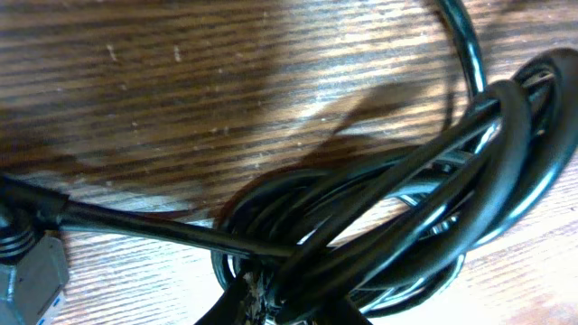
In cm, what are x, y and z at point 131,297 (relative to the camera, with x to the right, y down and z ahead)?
(-5.5, 4.6, 10.0)

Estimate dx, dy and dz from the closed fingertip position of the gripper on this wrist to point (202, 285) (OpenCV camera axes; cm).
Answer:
(-3.1, 1.1, 1.0)

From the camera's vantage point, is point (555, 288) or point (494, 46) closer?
point (494, 46)

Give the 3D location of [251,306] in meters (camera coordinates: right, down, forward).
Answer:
(-0.008, 0.030, 0.062)

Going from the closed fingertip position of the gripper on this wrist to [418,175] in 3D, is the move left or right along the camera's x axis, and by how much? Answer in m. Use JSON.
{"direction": "right", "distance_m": 0.038}

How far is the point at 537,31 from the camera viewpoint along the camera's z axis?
8.2 cm

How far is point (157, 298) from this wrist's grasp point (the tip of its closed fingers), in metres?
0.049

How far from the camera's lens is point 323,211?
0.085m

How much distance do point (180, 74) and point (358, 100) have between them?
46 millimetres

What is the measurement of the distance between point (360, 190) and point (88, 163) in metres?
0.071

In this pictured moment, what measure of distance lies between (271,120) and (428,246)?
0.047 metres

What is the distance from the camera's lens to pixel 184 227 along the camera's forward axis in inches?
3.21

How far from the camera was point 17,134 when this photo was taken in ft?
0.211

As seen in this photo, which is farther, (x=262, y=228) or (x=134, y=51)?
(x=262, y=228)

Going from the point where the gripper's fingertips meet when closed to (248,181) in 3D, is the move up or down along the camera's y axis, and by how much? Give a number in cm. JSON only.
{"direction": "up", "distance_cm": 2.8}

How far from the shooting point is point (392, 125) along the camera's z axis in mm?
88

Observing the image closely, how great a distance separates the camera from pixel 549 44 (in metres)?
0.086

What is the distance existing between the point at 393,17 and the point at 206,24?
1.73 inches

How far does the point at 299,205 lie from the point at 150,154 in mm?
42

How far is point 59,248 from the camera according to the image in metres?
0.079

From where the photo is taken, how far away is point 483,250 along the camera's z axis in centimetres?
14.2

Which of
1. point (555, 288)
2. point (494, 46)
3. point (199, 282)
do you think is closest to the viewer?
point (494, 46)

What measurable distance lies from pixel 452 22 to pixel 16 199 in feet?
0.375

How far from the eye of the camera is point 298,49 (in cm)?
6.9

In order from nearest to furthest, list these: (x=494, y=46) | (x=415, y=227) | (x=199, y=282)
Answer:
(x=415, y=227) → (x=494, y=46) → (x=199, y=282)

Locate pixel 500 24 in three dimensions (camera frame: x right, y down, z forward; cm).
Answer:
(5.7, -3.7, 7.9)
